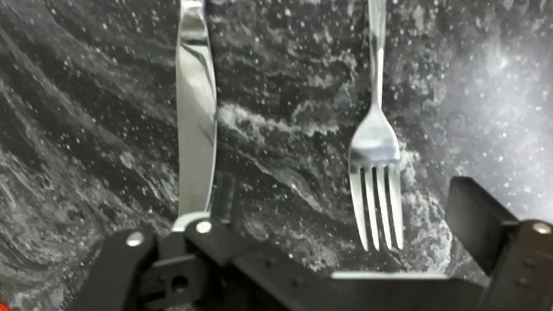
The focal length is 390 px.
1. For this image, determine the depth of the knife at pixel (196, 93). Answer in cm.
19.6 centimetres.
2. What is the distance between the fork at pixel (375, 142) and the surface at (403, 7), measured point to point? Answer in cm.
6.8 centimetres.
3. Depth to the fork at pixel (375, 142), please. Answer in cm.
20.4 centimetres.
4. Please give distance of the surface at (235, 73) from the knife at pixel (196, 93). Answer in cm.
2.3 centimetres.
5. How far is the surface at (199, 204) to the surface at (457, 125)? Answer in cm.
14.5 centimetres.
6. The surface at (403, 7) — depth? Answer in cm.
19.0 centimetres.
7. What's the range from the camera to the surface at (199, 204)? Answer in cm.
21.4 centimetres.
